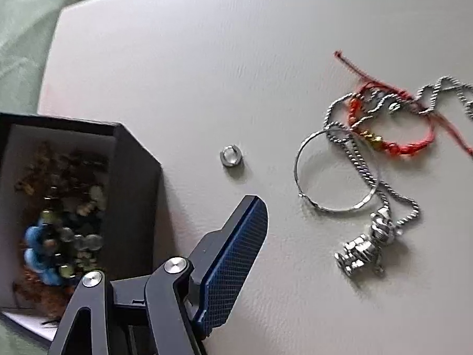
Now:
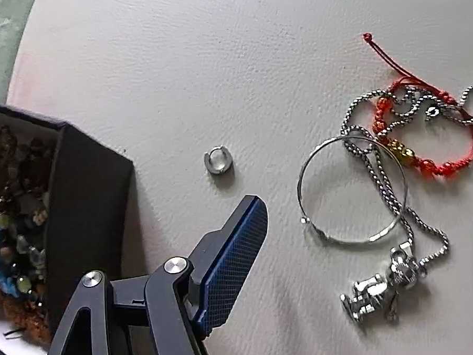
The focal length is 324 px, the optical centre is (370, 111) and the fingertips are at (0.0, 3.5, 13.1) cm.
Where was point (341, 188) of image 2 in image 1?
[328, 169]
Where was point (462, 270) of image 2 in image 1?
[432, 227]
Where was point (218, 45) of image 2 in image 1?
[218, 69]
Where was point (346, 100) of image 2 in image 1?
[326, 103]
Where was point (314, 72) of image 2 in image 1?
[299, 84]
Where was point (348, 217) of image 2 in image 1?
[335, 191]
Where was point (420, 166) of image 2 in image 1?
[388, 148]
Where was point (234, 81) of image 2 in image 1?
[235, 95]
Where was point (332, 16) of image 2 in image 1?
[309, 40]
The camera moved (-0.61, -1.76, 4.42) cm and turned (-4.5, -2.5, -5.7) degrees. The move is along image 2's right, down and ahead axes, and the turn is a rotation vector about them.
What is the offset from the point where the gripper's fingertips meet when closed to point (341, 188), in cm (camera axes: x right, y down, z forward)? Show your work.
Same point in image 1: (328, 169)
Lens distortion: small
Corrected for the turn = (328, 169) rotated by (4.5, 2.5, 5.7) degrees = (338, 139)
Parallax in y = 139 - 188 = -49 px
Pixels from centre = 139 - 111 = 28 px
Depth = (focal length * move down - pixels from centre * move ahead) / parallax = (324 * (-1.76) - 28 * 4.42) / (-49) = (-570.24 - 123.76) / (-49) = -694 / (-49) = 14.2 cm
Right of the camera = (x - centre x) * depth / focal length = (341 - 370) * 14.2 / 324 = -1.3 cm
Down from the camera = (y - centre y) * depth / focal length = (188 - 111) * 14.2 / 324 = 3.4 cm
From the fingertips = (right, down, depth) - fingertips = (-1.3, 3.4, 14.2) - (0.0, 3.5, 13.1) = (-1.3, -0.1, 1.1) cm
Between the fingers? maybe
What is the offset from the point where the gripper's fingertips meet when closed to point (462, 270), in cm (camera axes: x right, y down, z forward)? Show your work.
Same point in image 1: (432, 227)
Lens distortion: too large to triangulate
Depth by eye ~ 13.9 cm
Right of the camera ~ 4.4 cm
Down from the camera ~ 7.7 cm
From the fingertips = (right, down, depth) - fingertips = (4.4, 7.7, 13.9) - (0.0, 3.5, 13.1) = (4.4, 4.2, 0.8) cm
Between the fingers? no
